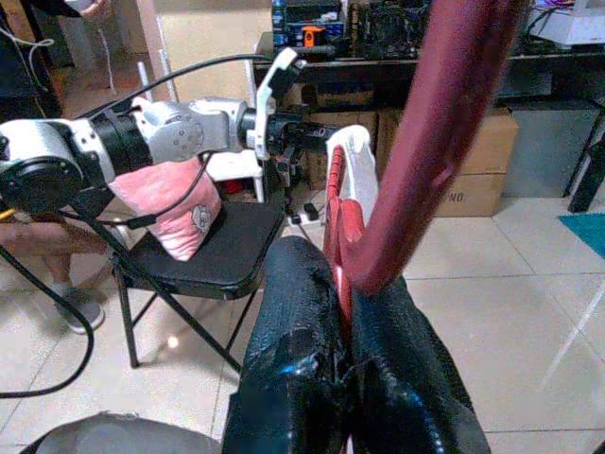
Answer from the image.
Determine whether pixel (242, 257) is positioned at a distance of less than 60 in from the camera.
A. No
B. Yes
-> B
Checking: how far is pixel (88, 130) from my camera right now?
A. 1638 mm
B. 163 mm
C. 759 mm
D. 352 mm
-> D
